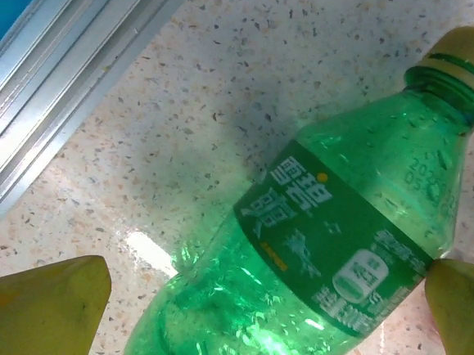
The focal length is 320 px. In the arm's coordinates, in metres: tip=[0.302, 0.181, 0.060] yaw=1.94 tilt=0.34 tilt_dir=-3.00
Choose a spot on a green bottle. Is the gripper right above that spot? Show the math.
Green bottle: at (344, 241)
Spot straight below the gripper: (266, 275)
Gap right in the picture ≈ 0.020 m
Gap up in the picture ≈ 0.013 m
Picture right, in the arm's axes = (cos(yaw), sin(yaw)) = (cos(1.94), sin(1.94)) = (-0.361, 0.933)
Picture up, in the arm's axes = (-sin(yaw), cos(yaw)) = (-0.933, -0.361)
Move = gap right * picture right + gap up * picture up = 0.020 * (-0.361, 0.933) + 0.013 * (-0.933, -0.361) = (-0.019, 0.014) m
Goal = tip + move = (0.302, 0.181) + (-0.019, 0.014) = (0.283, 0.195) m
Length of the move = sqrt((-0.019)^2 + 0.014^2) = 0.024 m
Lined up (within 0.02 m)? 0.024 >= 0.02, so no
